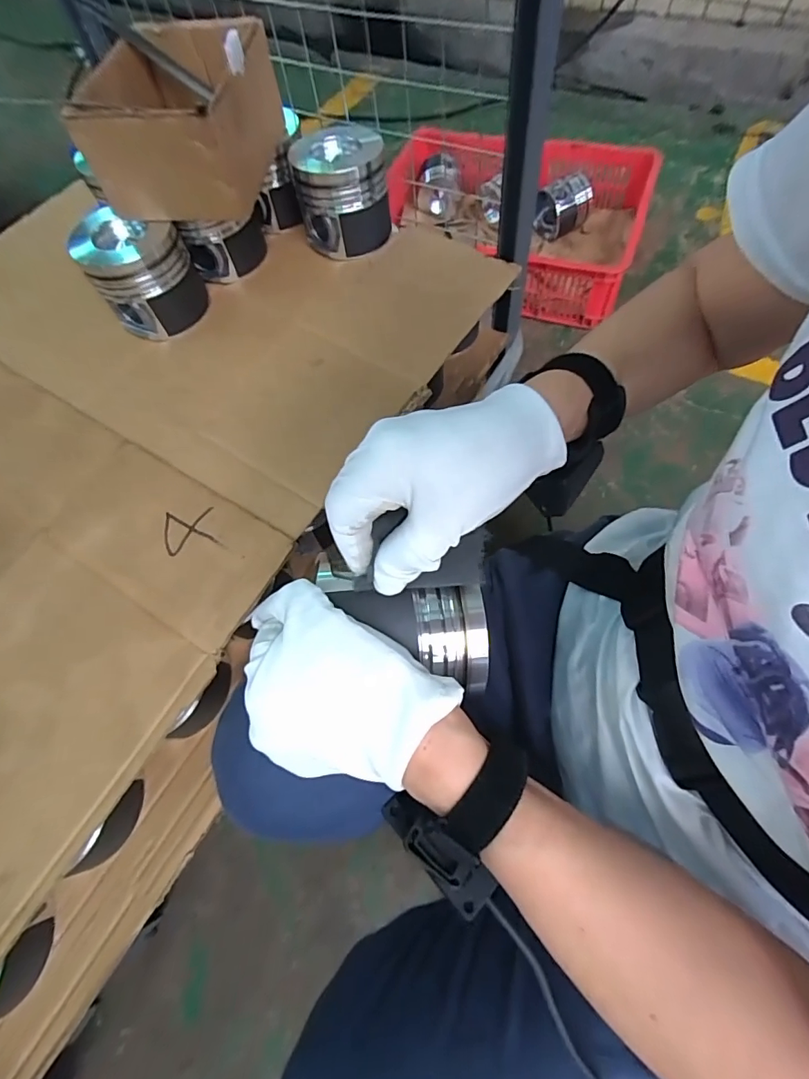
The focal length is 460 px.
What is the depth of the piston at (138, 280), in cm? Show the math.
Edges: (95, 208), (189, 328)
True size ≈ 17.6 cm
Apparent size = sqrt((189 - 95)^2 + (328 - 208)^2) = 152 px
Depth = focal length * true size / apparent size = 460 * 17.6 / 152 = 53.3 cm
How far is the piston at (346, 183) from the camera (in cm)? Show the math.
Edges: (340, 123), (340, 259)
True size ≈ 16.9 cm
Apparent size = 259 - 123 = 136 px
Depth = focal length * true size / apparent size = 460 * 16.9 / 136 = 57.2 cm
